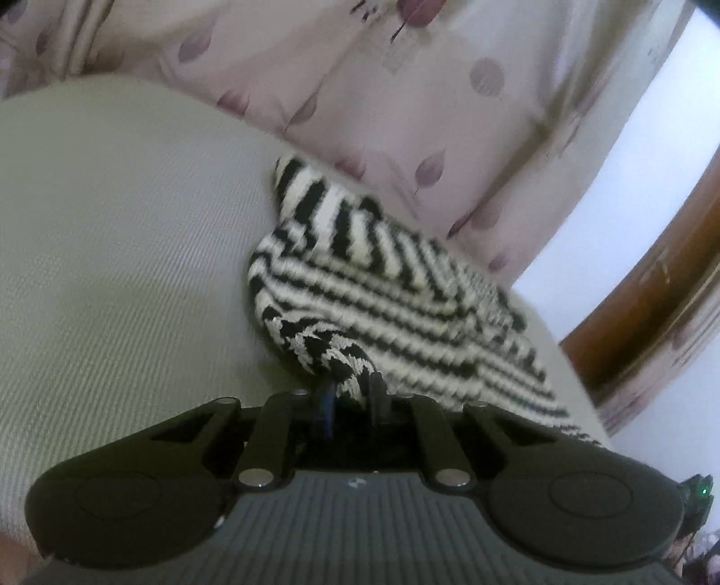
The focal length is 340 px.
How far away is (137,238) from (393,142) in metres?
0.525

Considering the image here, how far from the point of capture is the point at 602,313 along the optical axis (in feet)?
3.234

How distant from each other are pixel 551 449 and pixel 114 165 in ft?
1.094

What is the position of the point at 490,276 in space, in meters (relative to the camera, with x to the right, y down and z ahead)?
(0.353, -0.055, 0.823)

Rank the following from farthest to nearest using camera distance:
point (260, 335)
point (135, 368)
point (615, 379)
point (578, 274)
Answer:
point (615, 379) → point (578, 274) → point (260, 335) → point (135, 368)

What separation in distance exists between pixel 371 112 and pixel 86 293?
546 millimetres

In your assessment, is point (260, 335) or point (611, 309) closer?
point (260, 335)

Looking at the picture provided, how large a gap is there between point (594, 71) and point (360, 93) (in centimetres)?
51.0

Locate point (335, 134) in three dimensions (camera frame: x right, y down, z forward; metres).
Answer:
(-0.039, -0.297, 0.560)

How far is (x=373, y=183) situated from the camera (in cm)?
64.5

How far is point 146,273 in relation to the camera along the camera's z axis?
0.176m

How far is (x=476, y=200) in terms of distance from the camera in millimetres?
689

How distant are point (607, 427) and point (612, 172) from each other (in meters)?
1.306

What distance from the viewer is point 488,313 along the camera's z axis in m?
0.475

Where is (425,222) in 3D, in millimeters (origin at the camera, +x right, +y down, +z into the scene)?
(155, -167, 718)

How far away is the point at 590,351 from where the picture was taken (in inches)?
43.88

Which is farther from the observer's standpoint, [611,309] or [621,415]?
[621,415]

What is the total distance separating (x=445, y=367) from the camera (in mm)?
293

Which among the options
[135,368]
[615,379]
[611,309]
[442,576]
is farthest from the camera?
[615,379]

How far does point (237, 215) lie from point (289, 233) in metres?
0.051

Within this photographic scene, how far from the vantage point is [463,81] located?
20.04 inches

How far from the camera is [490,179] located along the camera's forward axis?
0.655 m

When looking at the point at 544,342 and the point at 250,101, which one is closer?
the point at 250,101
